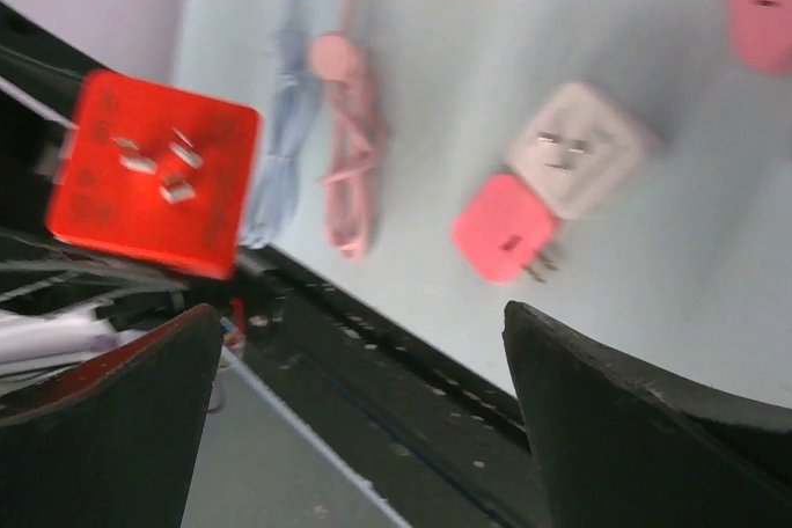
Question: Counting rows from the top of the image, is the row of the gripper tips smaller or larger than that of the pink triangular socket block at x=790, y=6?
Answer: larger

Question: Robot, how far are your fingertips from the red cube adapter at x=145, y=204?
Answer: 8.2 cm

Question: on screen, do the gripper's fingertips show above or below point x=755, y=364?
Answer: above

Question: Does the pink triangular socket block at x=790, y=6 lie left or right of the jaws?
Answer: right

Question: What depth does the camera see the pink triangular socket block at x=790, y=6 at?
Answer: 21.6 cm

